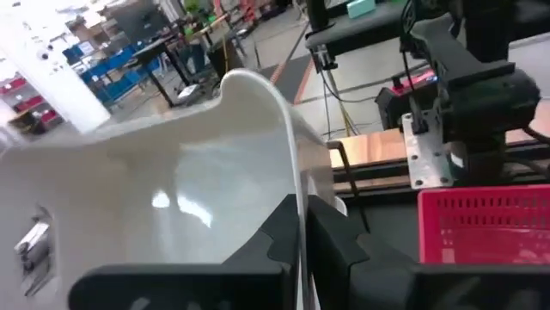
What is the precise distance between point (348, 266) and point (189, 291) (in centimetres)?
3.5

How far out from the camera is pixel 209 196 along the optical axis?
19.7cm

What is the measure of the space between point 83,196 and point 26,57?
176.25 inches

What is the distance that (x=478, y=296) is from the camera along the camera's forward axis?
0.118 ft

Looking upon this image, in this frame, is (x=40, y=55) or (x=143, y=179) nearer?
(x=143, y=179)

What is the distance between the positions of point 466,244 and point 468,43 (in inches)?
7.82

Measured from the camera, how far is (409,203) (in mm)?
338

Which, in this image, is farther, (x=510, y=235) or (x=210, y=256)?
(x=510, y=235)

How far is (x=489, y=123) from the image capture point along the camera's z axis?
24.1cm

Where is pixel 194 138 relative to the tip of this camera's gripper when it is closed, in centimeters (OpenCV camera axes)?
(-6.7, -3.2, 8.3)

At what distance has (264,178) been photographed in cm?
17.8

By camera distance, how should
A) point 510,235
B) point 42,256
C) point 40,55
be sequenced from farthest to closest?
point 40,55 > point 510,235 > point 42,256

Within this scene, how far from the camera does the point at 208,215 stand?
0.20 metres

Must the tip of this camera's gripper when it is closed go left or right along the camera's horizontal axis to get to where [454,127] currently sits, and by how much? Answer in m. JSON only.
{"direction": "right", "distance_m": 0.152}

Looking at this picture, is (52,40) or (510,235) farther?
(52,40)

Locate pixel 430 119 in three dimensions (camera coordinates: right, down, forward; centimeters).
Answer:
(19.6, -4.9, 35.5)

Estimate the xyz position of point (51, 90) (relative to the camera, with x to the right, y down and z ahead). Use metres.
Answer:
(-2.894, -0.855, 3.539)

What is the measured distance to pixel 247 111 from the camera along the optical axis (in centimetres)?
16.4

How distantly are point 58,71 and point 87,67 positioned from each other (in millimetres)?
332

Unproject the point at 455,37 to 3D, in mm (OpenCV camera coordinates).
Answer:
(188, -127, 293)

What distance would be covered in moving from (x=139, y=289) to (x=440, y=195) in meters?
0.31

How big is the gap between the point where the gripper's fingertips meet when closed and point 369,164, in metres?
0.29

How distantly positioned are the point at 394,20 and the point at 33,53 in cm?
444.8

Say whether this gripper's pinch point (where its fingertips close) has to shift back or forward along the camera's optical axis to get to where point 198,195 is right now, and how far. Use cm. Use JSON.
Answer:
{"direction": "forward", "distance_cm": 9.1}

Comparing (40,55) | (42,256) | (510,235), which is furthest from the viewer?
(40,55)

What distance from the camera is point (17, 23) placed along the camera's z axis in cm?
331.9

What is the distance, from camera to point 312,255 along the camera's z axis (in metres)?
0.09
